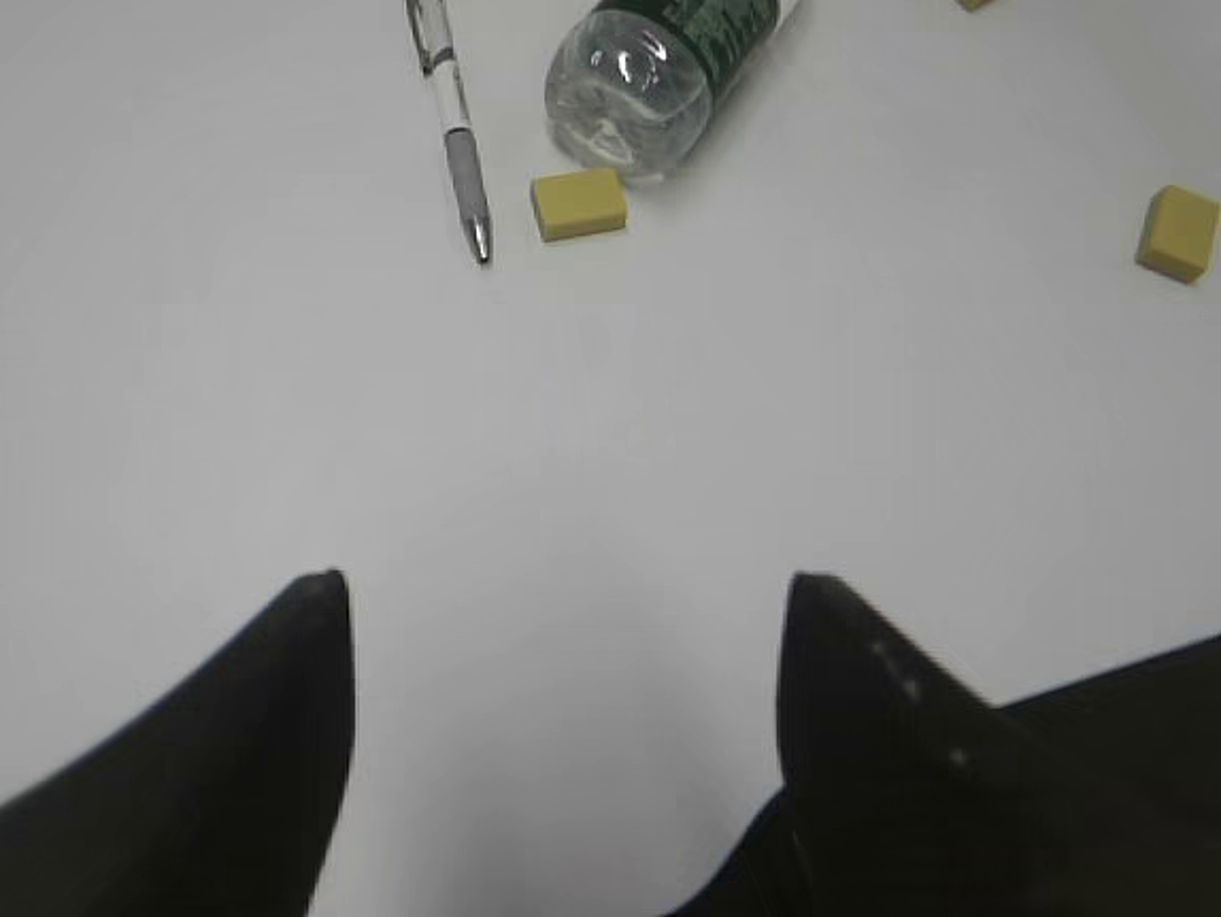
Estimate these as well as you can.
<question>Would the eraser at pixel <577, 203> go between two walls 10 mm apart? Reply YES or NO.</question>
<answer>NO.</answer>
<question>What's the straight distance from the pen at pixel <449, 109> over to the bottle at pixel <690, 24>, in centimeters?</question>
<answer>~9.4 cm.</answer>
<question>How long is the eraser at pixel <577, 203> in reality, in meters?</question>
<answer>~0.034 m.</answer>
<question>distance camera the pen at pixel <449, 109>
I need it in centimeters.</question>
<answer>~39.4 cm.</answer>
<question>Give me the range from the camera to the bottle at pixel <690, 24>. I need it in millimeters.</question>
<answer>~359 mm.</answer>
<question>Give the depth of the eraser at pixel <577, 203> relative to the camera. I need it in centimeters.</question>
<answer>~37.8 cm.</answer>
